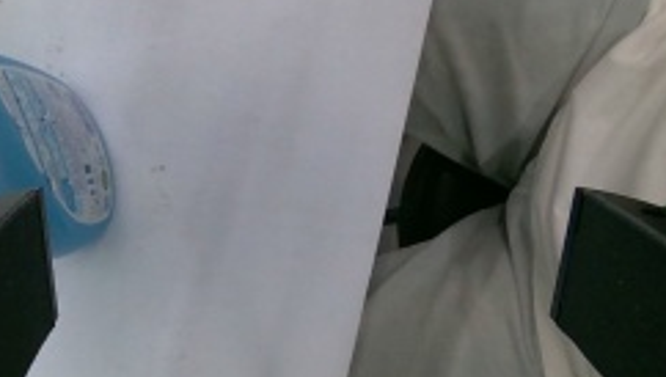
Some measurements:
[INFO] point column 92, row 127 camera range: 11 in.
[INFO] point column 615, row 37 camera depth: 18 in.
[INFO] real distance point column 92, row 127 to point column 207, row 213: 3 in.
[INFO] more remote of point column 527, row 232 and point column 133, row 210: Point column 527, row 232.
